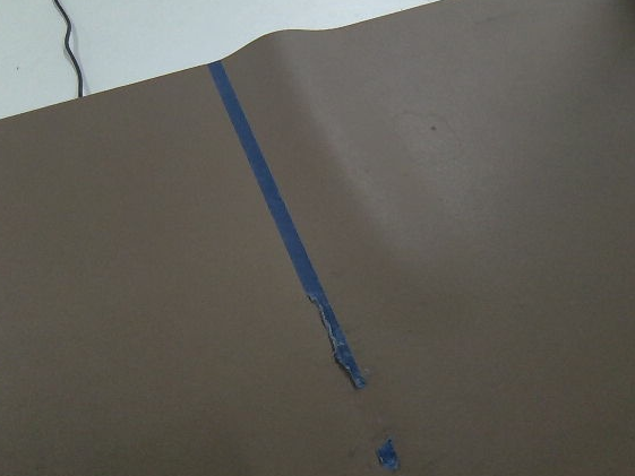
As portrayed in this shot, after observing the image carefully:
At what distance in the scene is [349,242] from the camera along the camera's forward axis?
0.316 metres

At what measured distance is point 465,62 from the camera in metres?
0.391

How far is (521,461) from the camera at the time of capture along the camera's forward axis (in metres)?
0.255

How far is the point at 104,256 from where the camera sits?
31.3cm

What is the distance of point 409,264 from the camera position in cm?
30.9

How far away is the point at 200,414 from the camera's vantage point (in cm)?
26.8

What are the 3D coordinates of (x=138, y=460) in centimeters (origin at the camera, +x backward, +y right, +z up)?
(-25.8, -8.7, -10.9)

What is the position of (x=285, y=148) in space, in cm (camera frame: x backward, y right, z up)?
(-35.1, -2.1, 5.9)

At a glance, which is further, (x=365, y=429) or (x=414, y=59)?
(x=414, y=59)

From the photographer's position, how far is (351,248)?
0.314 metres

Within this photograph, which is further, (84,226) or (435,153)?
(435,153)

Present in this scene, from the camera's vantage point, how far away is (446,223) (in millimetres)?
323

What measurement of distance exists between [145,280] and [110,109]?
13.8 cm

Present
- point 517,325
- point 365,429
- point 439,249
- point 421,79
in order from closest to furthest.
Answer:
point 365,429
point 517,325
point 439,249
point 421,79

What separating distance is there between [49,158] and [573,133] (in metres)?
0.351

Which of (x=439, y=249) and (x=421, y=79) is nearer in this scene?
(x=439, y=249)

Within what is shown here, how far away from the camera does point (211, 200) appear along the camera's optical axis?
331 mm

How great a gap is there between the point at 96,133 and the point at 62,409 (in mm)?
181

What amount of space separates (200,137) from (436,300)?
0.188 metres

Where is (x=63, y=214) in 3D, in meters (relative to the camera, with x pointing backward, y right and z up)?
(-0.327, -0.156, 0.015)

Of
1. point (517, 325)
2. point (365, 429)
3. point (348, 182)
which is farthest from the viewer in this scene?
point (348, 182)

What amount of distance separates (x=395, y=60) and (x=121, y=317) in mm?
262

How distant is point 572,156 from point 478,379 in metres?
0.171
